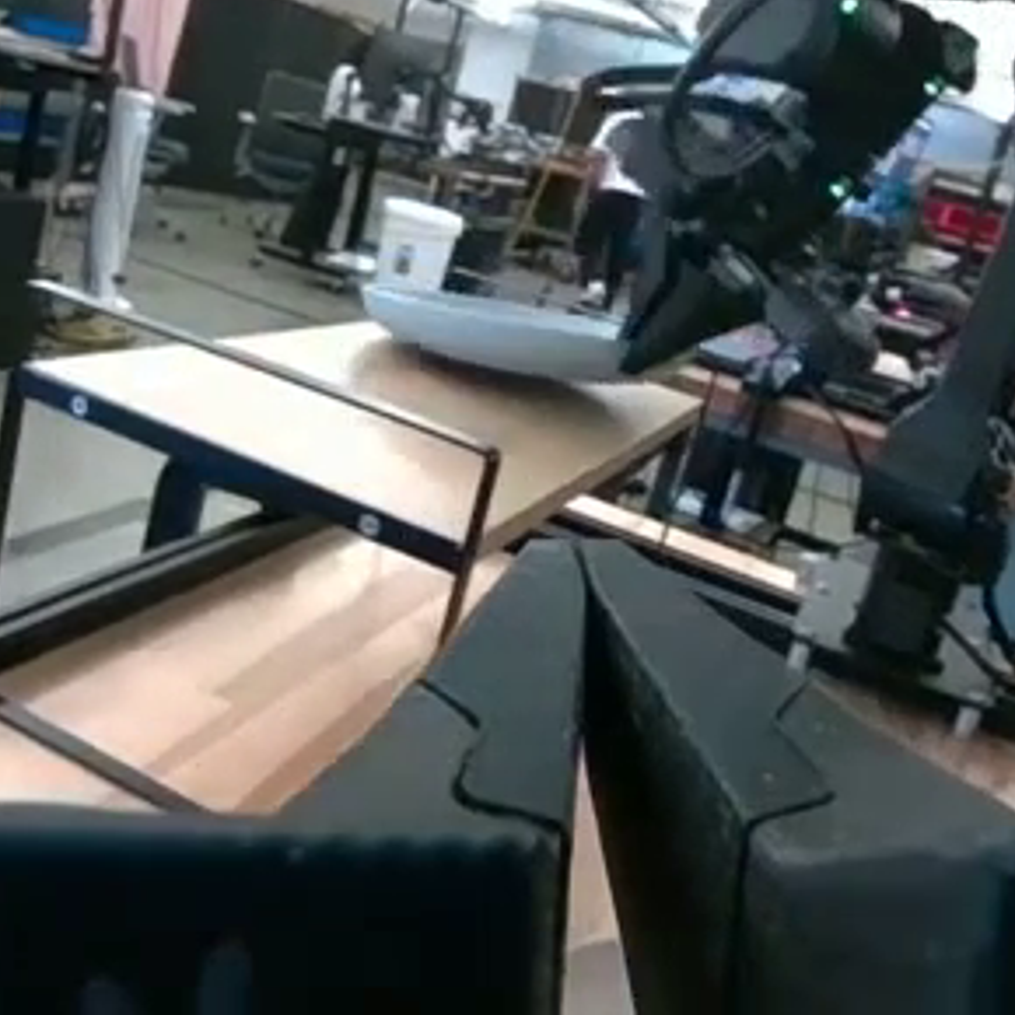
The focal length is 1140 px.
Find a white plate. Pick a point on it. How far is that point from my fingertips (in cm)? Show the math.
Where the fingertips would meet: pixel (588, 593), depth ≈ 11.0 cm
White plate: pixel (495, 334), depth ≈ 59.9 cm
Forward = object depth - fingertip depth = 59.9 - 11.0 = 48.9 cm
Right of the fingertips ≈ -0.4 cm
Down from the fingertips ≈ -5.1 cm
Distance = √(forward² + right² + down²) = √(48.9² + (-0.4)² + (-5.1)²) = 49.2 cm
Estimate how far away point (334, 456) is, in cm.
43.3
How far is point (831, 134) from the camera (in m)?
0.511
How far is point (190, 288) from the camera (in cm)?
448.5
